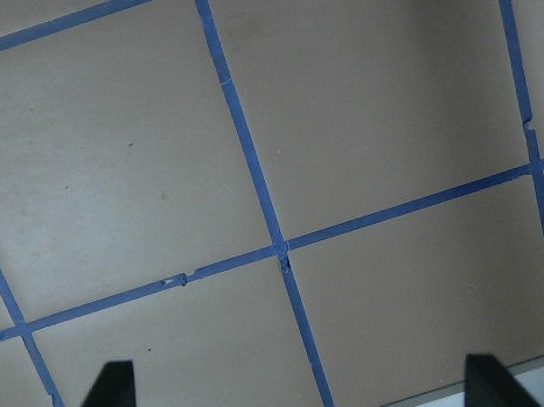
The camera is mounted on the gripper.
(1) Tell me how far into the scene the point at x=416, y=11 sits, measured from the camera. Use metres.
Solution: The depth is 0.441 metres.
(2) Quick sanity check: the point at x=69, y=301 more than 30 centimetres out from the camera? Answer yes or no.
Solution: yes
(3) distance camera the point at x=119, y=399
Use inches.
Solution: It's roughly 5.2 inches from the lens.
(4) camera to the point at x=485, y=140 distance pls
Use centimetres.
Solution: Roughly 47.9 centimetres.
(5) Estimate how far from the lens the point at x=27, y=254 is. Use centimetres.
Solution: Somewhere near 47.5 centimetres.
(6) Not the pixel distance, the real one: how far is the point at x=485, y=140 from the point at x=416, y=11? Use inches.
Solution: I get 5.1 inches.
